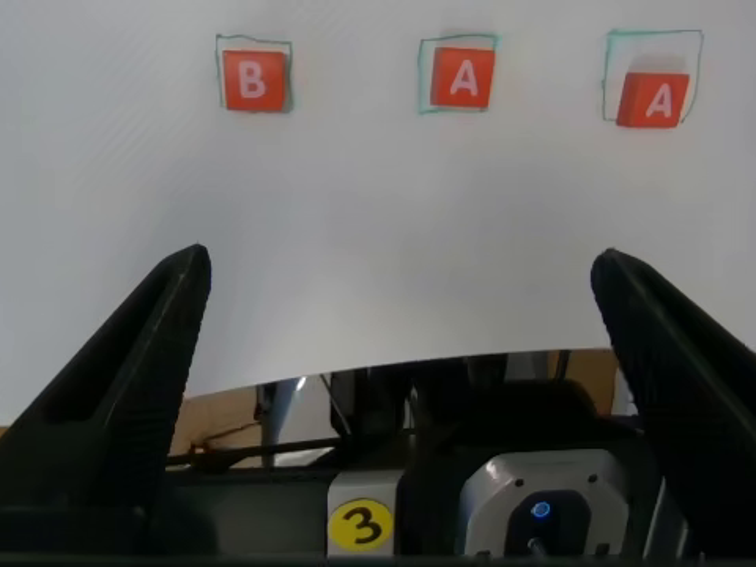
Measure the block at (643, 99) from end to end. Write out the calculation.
True size ≈ 3.4 cm
Edges: (620, 98), (683, 101)
Apparent size = √((683 − 620)² + (101 − 98)²) = 63 px
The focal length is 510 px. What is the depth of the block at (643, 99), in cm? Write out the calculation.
Distance from the camera = focal length × true size / apparent size = 510 × 3.4 / 63 = 27.5 cm
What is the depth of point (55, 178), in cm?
28.9
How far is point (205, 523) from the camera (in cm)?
37.3
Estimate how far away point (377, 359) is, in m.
0.35
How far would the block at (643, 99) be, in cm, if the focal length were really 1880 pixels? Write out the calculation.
Distance from the camera = focal length × true size / apparent size = 1880 × 3.4 / 63 = 101.5 cm
